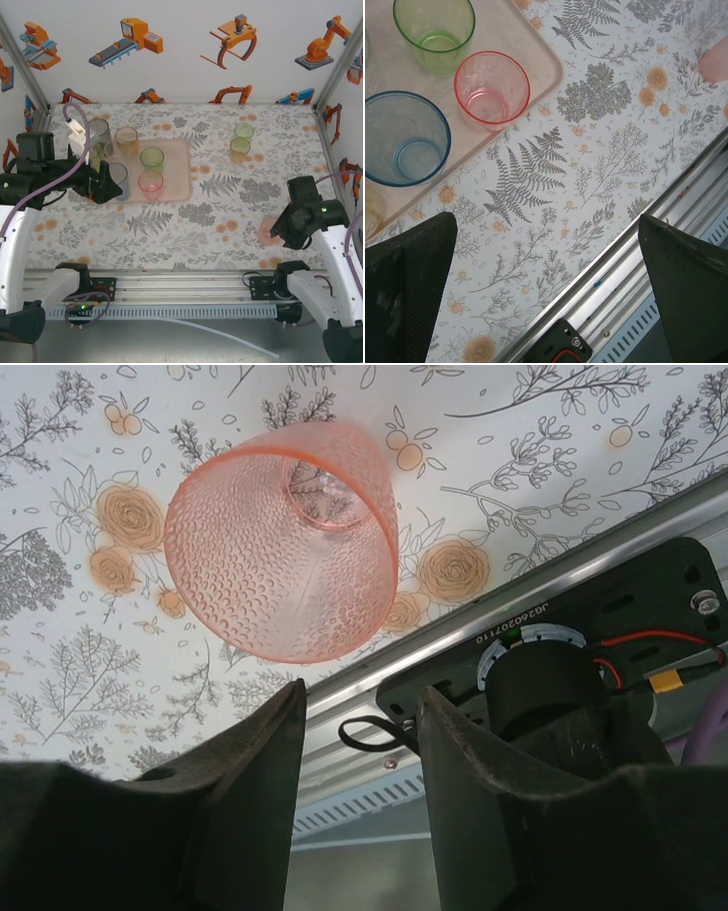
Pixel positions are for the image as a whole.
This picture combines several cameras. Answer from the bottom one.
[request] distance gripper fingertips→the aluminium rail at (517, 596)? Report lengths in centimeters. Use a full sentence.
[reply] From the end effector fingertips to the aluminium rail at (517, 596) it is 13.8 cm.
